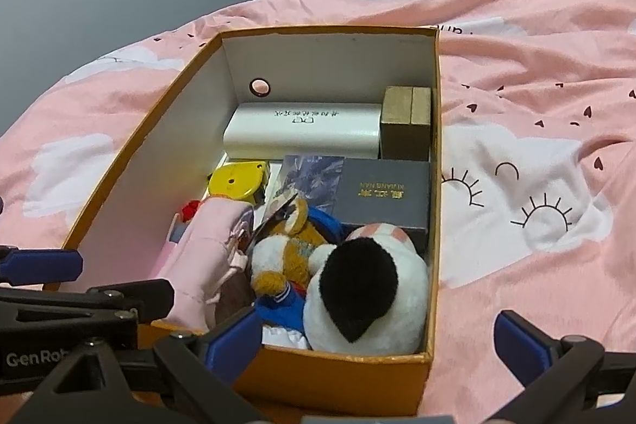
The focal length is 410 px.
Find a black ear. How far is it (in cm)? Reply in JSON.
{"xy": [357, 276], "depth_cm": 19.2}
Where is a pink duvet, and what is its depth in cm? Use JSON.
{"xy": [632, 154], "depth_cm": 34.2}
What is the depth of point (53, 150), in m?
0.282
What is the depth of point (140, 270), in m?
0.266
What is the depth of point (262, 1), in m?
0.646
